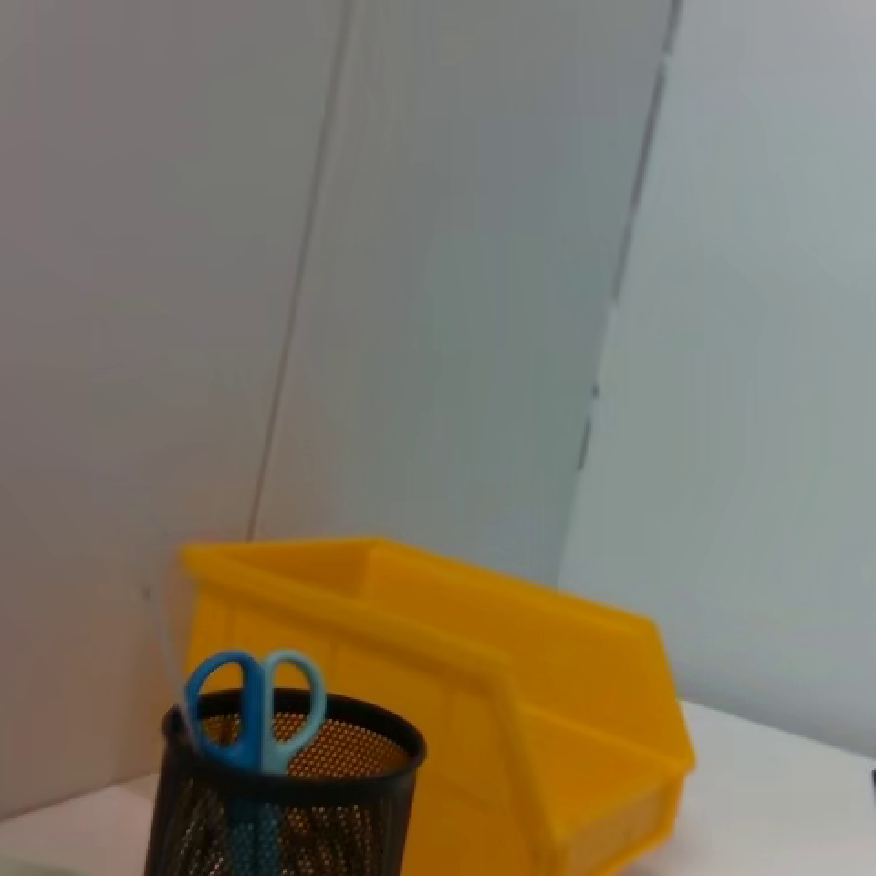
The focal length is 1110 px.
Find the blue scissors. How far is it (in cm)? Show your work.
Position in the image: (256, 752)
Opposite edges: (190, 711), (325, 711)
Size in the image = 325 - 190 = 135 px
Actual size ~ 4.5 cm
Distance = focal length * actual size / size in the image = 1110 * 4.5 / 135 = 37.0 cm
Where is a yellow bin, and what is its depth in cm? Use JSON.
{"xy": [535, 688], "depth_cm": 56.6}
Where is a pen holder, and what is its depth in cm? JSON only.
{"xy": [333, 816], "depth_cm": 32.4}
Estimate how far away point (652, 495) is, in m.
0.911
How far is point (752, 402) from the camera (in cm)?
87.8
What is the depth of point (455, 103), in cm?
66.7
